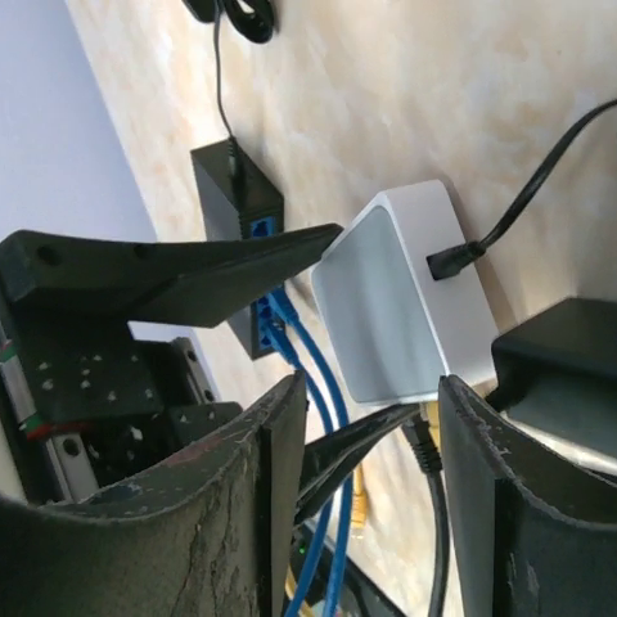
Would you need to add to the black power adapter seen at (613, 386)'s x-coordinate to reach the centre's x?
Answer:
no
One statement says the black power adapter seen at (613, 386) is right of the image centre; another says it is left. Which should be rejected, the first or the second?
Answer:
the second
